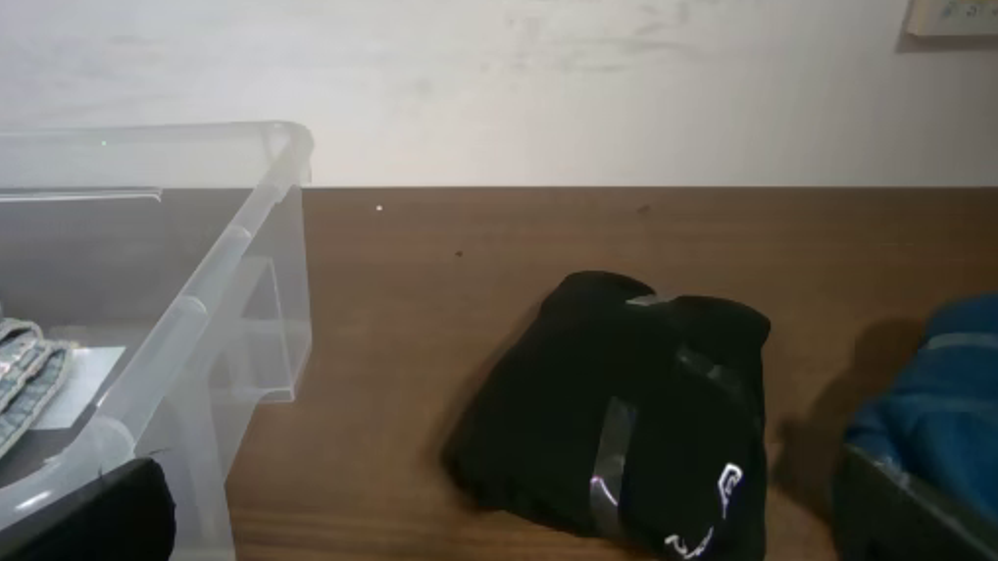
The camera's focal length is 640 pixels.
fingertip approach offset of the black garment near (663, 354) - 19.1 centimeters
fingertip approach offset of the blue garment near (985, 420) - 14.4 centimeters
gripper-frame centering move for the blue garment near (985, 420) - 21.6 centimeters to the right, 10.1 centimeters down
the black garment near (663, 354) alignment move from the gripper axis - 9.1 centimeters to the right, 9.8 centimeters down
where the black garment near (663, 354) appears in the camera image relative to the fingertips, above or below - above
